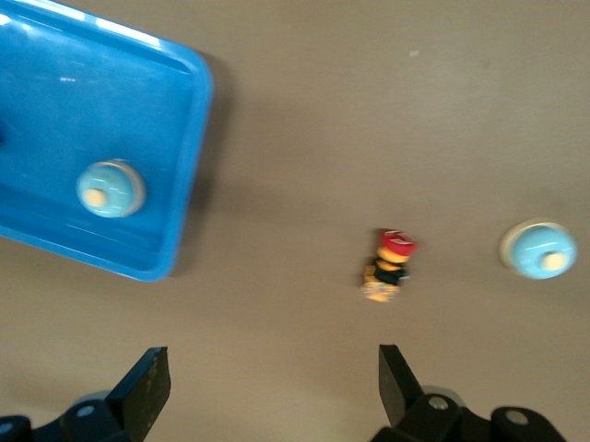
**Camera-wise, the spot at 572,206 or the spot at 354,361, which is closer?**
The nearer one is the spot at 572,206.

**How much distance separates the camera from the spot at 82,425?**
I'd say 9.6 cm.

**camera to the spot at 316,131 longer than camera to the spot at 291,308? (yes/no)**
No

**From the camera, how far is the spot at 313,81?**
36.0 cm, roughly.

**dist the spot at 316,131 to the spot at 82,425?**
It's about 32.8 cm.

